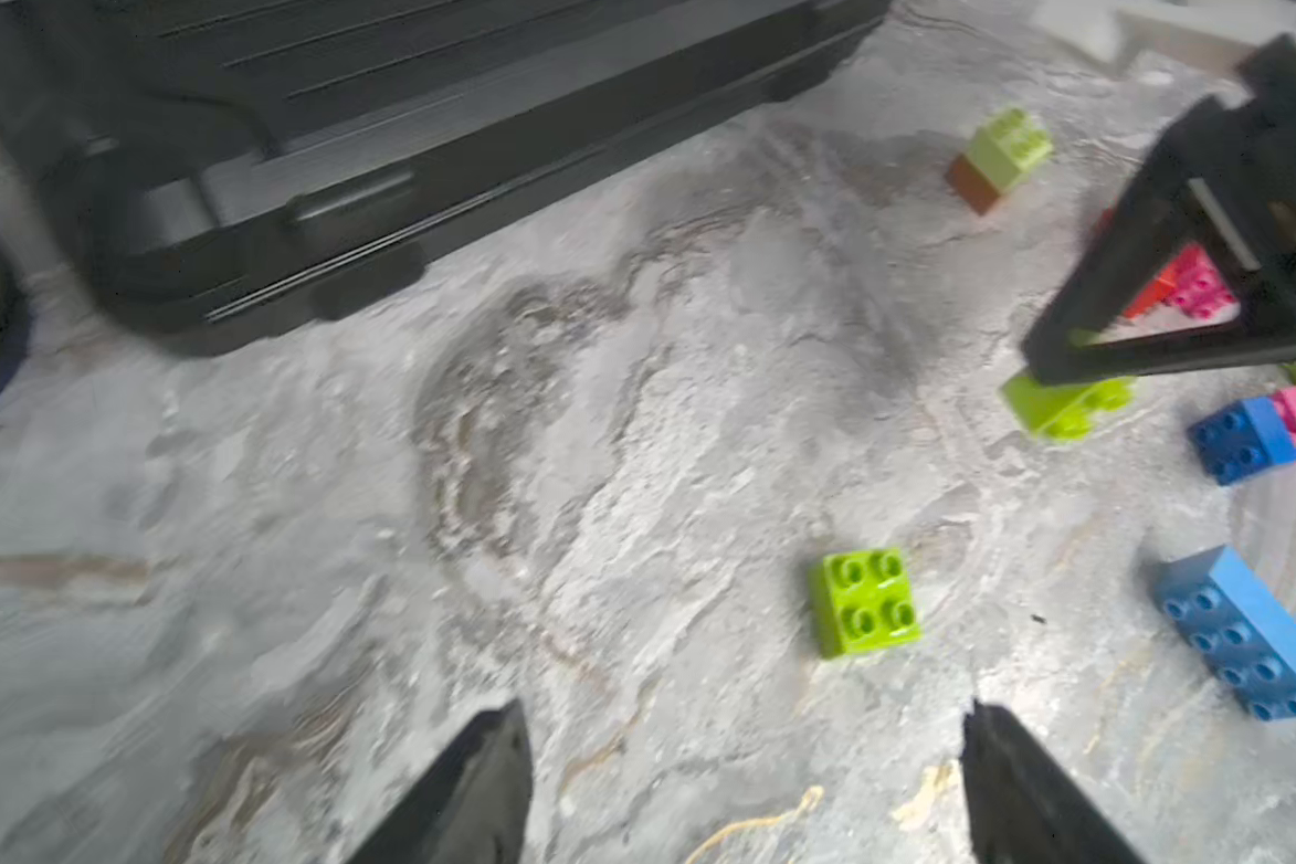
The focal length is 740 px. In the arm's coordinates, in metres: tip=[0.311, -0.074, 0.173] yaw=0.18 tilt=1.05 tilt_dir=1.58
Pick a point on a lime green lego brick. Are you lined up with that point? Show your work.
Lime green lego brick: pixel (855, 581)
Where the gripper would land if it went straight down: (600, 794)
Offset right in the image ≈ 0.080 m
Offset up in the image ≈ 0.061 m
Image right, in the arm's axes = (cos(yaw), sin(yaw)) = (cos(0.18), sin(0.18)) = (0.984, 0.179)
Image up, in the arm's axes = (-sin(yaw), cos(yaw)) = (-0.179, 0.984)
Move = offset right × image right + offset up × image up = 0.080 × (0.984, 0.179) + 0.061 × (-0.179, 0.984) = (0.068, 0.074) m
Goal = tip + move = (0.311, -0.074) + (0.068, 0.074) = (0.379, 0.000) m
Length of the move = √(0.068² + 0.074²) = 0.100 m
Lined up (within 0.02 m)? 0.100 ≥ 0.02, so no
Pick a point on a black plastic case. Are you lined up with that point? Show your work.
Black plastic case: pixel (303, 52)
Where the gripper would land if it went straight down: (600, 794)
Offset right in the image ≈ -0.119 m
Offset up in the image ≈ 0.181 m
Image right, in the arm's axes = (cos(yaw), sin(yaw)) = (cos(0.18), sin(0.18)) = (0.984, 0.179)
Image up, in the arm's axes = (-sin(yaw), cos(yaw)) = (-0.179, 0.984)
Move = offset right × image right + offset up × image up = -0.119 × (0.984, 0.179) + 0.181 × (-0.179, 0.984) = (-0.149, 0.157) m
Goal = tip + move = (0.311, -0.074) + (-0.149, 0.157) = (0.162, 0.083) m
Length of the move = √((-0.149)² + 0.157²) = 0.216 m
Lined up (within 0.02 m)? 0.216 ≥ 0.02, so no
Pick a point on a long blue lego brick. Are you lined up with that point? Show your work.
Long blue lego brick: pixel (1245, 632)
Where the gripper would land if it went straight down: (600, 794)
Offset right in the image ≈ 0.244 m
Offset up in the image ≈ 0.052 m
Image right, in the arm's axes = (cos(yaw), sin(yaw)) = (cos(0.18), sin(0.18)) = (0.984, 0.179)
Image up, in the arm's axes = (-sin(yaw), cos(yaw)) = (-0.179, 0.984)
Move = offset right × image right + offset up × image up = 0.244 × (0.984, 0.179) + 0.052 × (-0.179, 0.984) = (0.231, 0.095) m
Goal = tip + move = (0.311, -0.074) + (0.231, 0.095) = (0.542, 0.021) m
Length of the move = √(0.231² + 0.095²) = 0.250 m
Lined up (within 0.02 m)? 0.250 ≥ 0.02, so no
